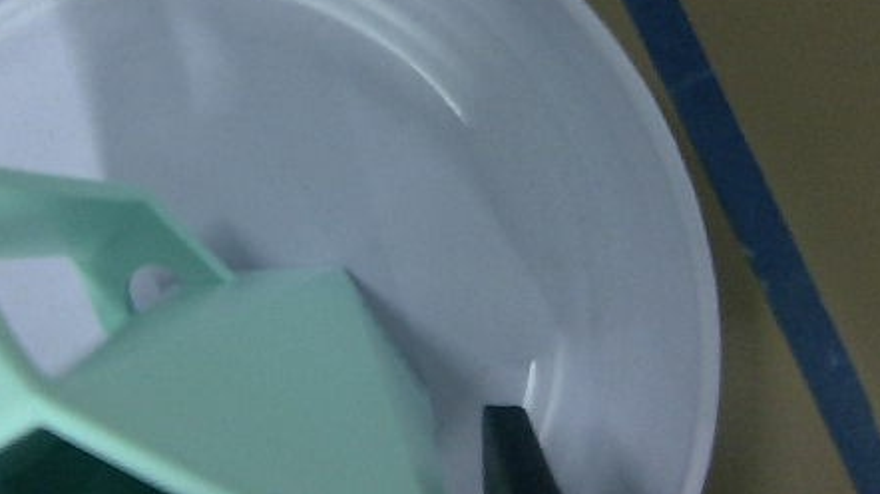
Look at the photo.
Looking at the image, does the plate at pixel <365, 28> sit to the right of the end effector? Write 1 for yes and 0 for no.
0

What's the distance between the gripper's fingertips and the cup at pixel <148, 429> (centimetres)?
8.1 centimetres.

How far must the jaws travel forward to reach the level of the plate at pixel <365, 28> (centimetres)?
3.1 centimetres.

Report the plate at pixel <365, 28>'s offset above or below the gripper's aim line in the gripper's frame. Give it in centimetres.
7.5 centimetres up.

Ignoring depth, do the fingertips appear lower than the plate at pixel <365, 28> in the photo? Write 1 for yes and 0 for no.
1.

